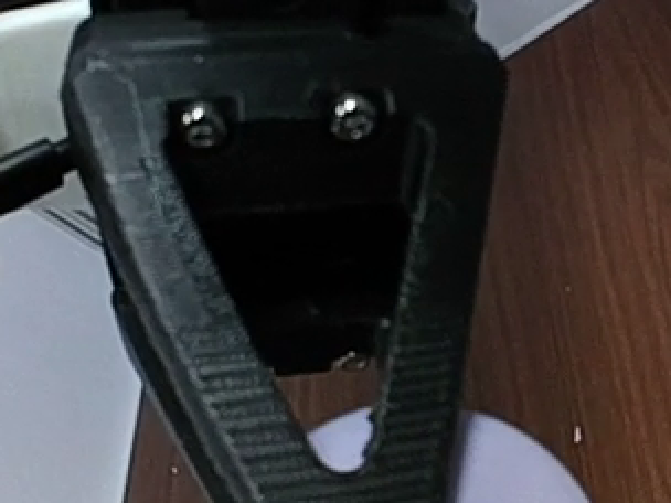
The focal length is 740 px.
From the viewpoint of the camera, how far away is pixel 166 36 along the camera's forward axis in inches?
4.08

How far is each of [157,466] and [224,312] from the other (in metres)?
0.689

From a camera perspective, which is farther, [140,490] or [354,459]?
[140,490]

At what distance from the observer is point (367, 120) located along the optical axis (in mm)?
105

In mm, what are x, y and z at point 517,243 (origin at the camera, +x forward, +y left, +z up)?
(516, -129, 5)

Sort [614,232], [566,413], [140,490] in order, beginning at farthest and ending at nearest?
[140,490], [614,232], [566,413]

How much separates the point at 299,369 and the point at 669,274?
0.340m

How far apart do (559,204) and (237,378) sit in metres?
0.453

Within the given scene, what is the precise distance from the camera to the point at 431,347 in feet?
0.304

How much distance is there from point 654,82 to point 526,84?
13.0cm

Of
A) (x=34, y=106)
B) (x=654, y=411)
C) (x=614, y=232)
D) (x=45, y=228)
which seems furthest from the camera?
(x=45, y=228)

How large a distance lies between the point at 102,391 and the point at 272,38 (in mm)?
791

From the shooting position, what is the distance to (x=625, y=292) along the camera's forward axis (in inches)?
16.79

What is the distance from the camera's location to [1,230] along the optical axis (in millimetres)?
824

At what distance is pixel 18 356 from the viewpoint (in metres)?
0.769

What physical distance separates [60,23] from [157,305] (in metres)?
0.065

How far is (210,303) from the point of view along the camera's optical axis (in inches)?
3.57

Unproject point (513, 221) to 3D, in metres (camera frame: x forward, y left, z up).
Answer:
(0.531, -0.130, 0.021)

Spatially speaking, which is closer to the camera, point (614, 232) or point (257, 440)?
point (257, 440)

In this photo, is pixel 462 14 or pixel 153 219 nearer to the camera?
pixel 153 219

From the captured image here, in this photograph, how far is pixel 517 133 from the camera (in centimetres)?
57.5

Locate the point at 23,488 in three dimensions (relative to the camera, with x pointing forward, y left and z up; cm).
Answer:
(69.8, 32.3, -24.5)

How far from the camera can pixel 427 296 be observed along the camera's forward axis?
0.096 metres
